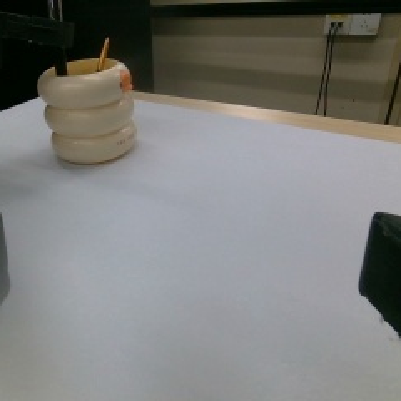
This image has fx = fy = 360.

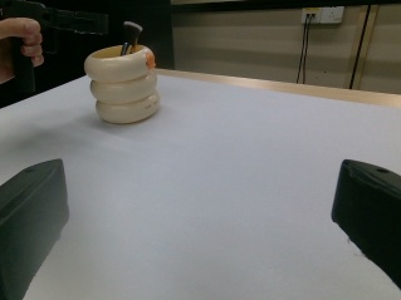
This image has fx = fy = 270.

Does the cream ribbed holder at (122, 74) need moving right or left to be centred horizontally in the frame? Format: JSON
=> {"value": "right"}
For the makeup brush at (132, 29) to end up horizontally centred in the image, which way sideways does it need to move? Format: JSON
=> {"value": "right"}
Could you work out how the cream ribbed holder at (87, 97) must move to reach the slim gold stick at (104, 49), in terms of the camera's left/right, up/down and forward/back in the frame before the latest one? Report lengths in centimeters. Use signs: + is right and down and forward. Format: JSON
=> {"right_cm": 1.0, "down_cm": -7.1, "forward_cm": 5.3}
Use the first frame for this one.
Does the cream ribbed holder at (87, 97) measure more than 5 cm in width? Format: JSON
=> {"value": true}
